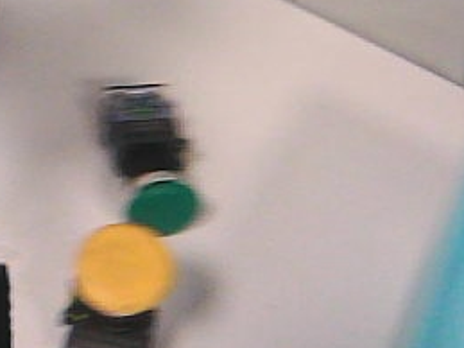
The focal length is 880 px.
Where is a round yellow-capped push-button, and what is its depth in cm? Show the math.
Location: (126, 268)
Edges: (76, 273), (174, 266)
Apparent span = √((174 − 76)² + (273 − 266)²) = 98 px
Real span ≈ 3.8 cm
Distance = focal length × real span ÷ apparent span = 880 × 3.8 ÷ 98 = 34.1 cm
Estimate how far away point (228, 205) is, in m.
0.470
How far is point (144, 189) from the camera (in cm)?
42.8
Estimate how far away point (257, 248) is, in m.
0.456
